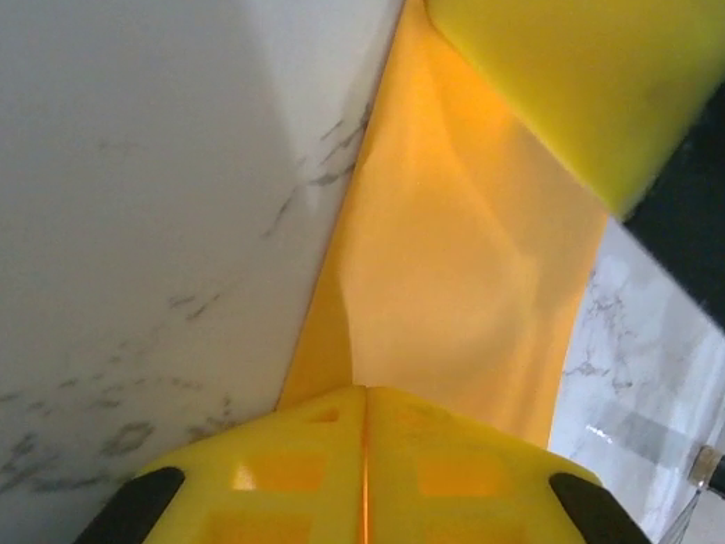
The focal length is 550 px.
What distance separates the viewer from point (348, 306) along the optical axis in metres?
0.08

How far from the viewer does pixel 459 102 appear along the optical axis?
0.278 feet

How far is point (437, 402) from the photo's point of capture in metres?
0.11

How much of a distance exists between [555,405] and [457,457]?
0.10 metres

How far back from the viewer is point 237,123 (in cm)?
6.0

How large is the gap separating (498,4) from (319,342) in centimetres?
5.1

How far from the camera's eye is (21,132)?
4.6 cm

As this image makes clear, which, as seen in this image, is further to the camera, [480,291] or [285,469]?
[480,291]

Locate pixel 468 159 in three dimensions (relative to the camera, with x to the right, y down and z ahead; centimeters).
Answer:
(1.8, -1.9, 9.2)

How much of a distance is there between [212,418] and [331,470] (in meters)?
0.02

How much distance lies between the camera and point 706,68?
50 mm

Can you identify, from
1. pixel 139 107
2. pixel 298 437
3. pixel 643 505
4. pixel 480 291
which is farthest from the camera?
pixel 643 505

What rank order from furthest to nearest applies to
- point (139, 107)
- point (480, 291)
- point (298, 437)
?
1. point (480, 291)
2. point (298, 437)
3. point (139, 107)

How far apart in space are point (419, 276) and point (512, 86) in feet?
0.13

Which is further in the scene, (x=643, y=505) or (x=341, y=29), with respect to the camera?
(x=643, y=505)

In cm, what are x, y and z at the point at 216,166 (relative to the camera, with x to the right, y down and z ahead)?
(-1.6, -1.2, 6.0)

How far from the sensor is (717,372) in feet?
1.37

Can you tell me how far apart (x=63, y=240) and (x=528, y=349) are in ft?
0.37

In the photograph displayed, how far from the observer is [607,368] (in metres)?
0.20

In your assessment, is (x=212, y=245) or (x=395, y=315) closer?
(x=212, y=245)

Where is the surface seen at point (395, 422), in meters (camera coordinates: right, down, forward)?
(0.005, 0.021, 0.078)

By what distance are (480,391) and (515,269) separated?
29mm

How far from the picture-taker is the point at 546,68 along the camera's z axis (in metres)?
0.06
